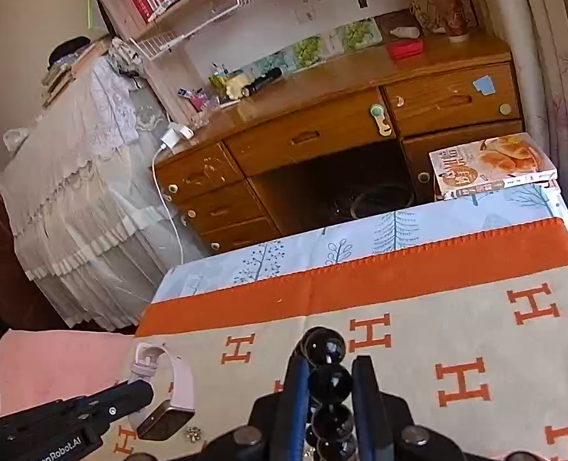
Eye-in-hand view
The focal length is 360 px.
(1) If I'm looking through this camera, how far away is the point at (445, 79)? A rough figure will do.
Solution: The point at (445, 79) sits about 75 centimeters away.
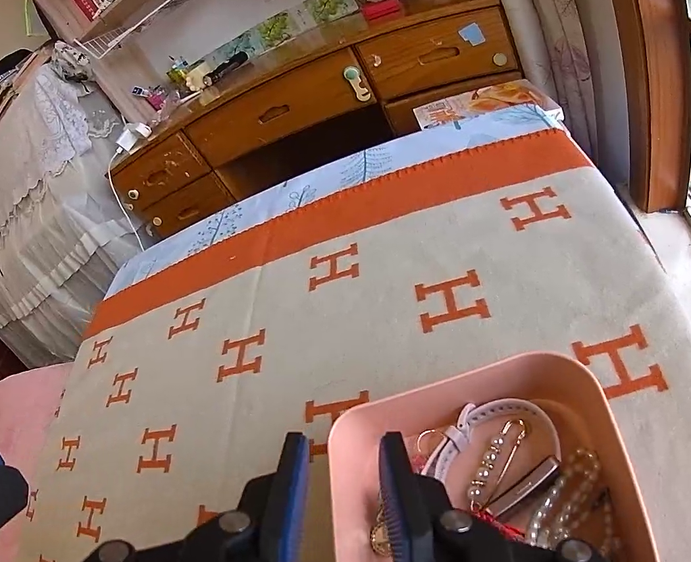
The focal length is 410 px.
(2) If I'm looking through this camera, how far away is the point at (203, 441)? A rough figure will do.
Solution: The point at (203, 441) sits about 28 centimeters away.
